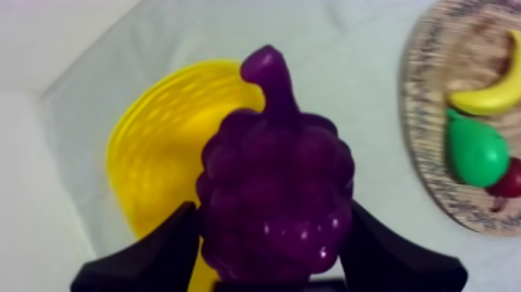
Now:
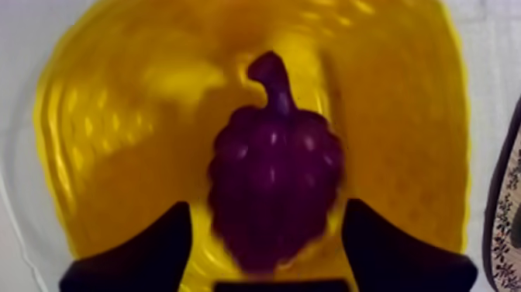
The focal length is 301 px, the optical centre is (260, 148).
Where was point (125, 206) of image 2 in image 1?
[160, 213]
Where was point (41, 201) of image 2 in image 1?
[116, 245]
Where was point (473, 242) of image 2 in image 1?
[414, 192]
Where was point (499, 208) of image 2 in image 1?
[418, 157]
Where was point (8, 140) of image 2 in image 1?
[89, 211]
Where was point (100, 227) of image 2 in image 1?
[145, 220]
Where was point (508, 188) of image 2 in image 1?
[418, 139]
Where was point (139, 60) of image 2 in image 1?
[153, 139]
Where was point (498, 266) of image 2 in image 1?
[450, 205]
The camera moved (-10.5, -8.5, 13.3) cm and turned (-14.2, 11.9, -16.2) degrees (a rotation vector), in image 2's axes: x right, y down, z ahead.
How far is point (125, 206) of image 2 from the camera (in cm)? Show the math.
In image 1: (160, 213)
Lens distortion: too large to triangulate
Depth by eye ~ 17.3 cm
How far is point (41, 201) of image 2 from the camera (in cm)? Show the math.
In image 1: (116, 245)
Lens distortion: too large to triangulate
Depth by eye ~ 25.6 cm
